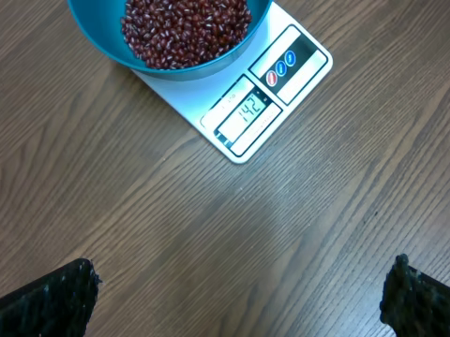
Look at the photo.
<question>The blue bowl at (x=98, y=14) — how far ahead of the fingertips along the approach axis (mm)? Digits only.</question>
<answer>225</answer>
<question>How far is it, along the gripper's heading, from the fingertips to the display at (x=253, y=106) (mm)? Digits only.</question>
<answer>238</answer>
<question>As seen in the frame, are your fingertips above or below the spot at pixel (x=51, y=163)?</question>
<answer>below</answer>
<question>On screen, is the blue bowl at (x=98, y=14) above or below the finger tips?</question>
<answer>above</answer>
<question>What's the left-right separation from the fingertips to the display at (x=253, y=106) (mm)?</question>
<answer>right by 8</answer>
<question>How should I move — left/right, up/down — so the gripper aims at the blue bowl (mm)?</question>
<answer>left by 128, up by 78</answer>
